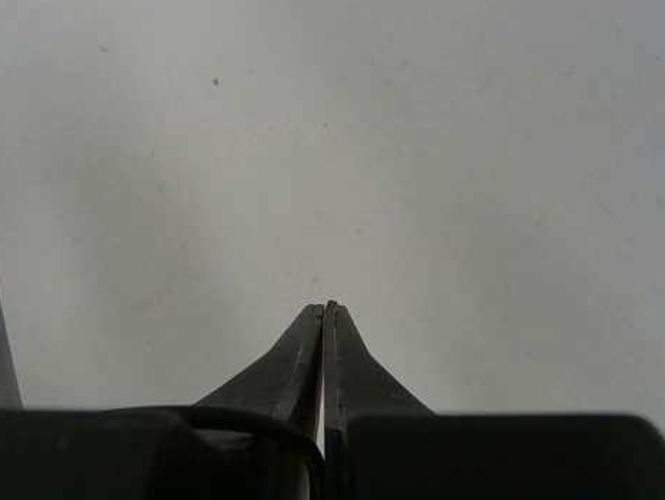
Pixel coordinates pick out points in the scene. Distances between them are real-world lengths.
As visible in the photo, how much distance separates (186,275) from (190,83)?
174 mm

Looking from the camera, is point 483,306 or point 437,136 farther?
point 437,136

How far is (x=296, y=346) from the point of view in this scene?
112 mm

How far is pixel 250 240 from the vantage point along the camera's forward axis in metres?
0.388

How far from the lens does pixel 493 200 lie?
1.223ft

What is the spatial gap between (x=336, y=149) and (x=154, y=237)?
145 millimetres

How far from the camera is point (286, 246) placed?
382mm

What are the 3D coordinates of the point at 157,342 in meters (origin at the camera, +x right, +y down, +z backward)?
(-0.113, 0.060, -0.365)

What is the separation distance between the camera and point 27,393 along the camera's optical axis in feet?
1.192

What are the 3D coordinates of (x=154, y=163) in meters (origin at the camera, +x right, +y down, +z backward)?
(-0.136, -0.066, -0.432)

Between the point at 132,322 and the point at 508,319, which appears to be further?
the point at 132,322

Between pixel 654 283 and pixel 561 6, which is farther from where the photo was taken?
pixel 561 6

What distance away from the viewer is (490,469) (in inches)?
1.28

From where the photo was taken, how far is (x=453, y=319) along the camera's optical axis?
1.118 ft

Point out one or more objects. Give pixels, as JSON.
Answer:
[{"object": "cord", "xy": [236, 416]}]

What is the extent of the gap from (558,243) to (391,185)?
0.117 m

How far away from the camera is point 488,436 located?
34 millimetres

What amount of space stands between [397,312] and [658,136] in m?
0.218
